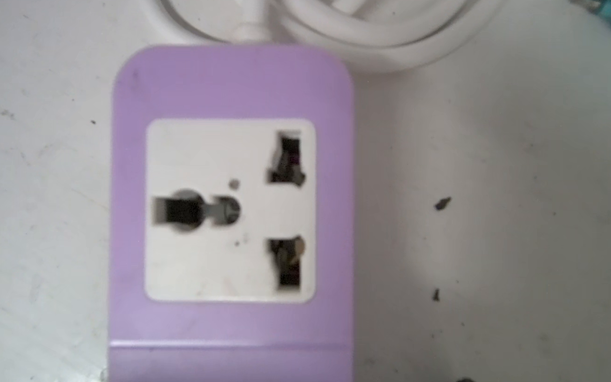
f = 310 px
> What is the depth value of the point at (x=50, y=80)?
0.110 metres.
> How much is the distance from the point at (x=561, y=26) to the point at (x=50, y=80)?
0.179 metres.
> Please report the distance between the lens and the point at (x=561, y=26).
0.115 metres.
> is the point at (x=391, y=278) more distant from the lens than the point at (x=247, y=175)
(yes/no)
Yes.
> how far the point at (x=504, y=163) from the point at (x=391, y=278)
0.053 metres.
